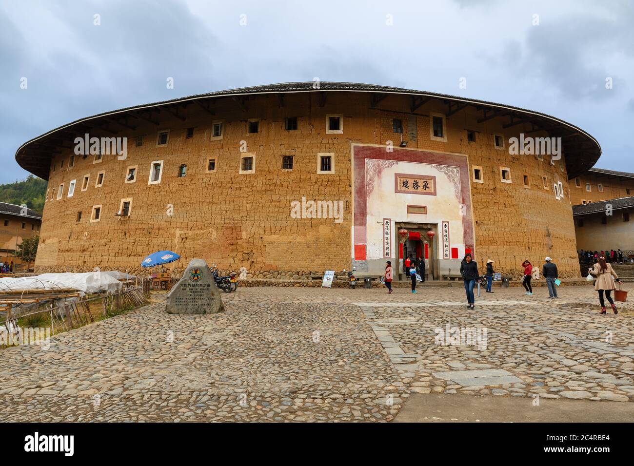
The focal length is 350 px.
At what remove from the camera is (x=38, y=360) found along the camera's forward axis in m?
5.19

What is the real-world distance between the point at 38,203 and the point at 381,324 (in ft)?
240

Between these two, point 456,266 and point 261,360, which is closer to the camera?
point 261,360

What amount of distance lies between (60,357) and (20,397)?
178cm

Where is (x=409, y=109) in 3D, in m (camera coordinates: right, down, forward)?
(5.61, -7.46, 20.84)

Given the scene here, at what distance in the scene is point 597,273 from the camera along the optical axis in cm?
836

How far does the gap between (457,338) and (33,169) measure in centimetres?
3841

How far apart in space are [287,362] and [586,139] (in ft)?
90.8

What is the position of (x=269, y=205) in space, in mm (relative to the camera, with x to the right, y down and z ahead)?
(-2686, -1545, 19703)

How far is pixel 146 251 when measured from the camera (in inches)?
832

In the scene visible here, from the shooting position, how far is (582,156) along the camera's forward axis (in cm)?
2645

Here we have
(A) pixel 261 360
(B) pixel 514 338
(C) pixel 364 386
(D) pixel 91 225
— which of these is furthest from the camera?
(D) pixel 91 225

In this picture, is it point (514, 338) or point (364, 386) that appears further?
point (514, 338)

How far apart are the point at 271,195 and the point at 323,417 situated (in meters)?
17.4

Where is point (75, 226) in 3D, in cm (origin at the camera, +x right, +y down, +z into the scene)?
(-1702, -46, 2438)

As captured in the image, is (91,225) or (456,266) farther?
(91,225)

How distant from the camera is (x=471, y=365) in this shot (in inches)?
176

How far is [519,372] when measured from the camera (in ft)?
13.5

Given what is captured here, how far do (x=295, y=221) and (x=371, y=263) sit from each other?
483 centimetres

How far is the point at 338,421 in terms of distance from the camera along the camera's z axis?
2.89 metres

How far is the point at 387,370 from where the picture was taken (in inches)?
173

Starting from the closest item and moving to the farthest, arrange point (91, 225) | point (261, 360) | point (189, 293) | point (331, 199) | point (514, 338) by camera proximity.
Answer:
point (261, 360) < point (514, 338) < point (189, 293) < point (331, 199) < point (91, 225)

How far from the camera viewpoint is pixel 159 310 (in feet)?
31.6
